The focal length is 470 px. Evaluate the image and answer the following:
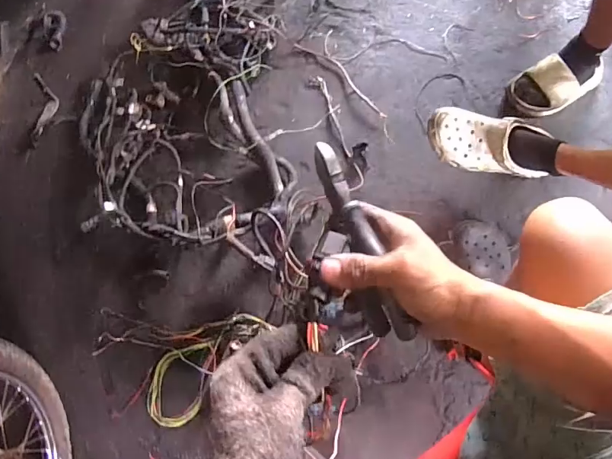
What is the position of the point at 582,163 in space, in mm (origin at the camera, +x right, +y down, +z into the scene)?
(483, -127, 723)

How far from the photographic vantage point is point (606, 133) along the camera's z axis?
2.957ft

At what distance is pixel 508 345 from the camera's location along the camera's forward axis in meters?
0.31

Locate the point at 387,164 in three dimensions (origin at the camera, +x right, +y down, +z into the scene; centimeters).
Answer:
(16.8, -13.7, 96.6)

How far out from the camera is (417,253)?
0.30 meters

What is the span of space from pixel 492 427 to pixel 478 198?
1.951 feet

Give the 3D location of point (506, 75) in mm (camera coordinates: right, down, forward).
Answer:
(445, -364, 966)

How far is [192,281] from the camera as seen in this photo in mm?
998

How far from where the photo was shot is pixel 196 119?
1.05 meters

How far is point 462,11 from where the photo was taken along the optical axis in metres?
1.03

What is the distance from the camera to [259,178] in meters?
0.98

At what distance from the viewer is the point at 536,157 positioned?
0.79 meters

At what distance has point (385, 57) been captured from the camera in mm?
1030

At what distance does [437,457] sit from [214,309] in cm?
60.3
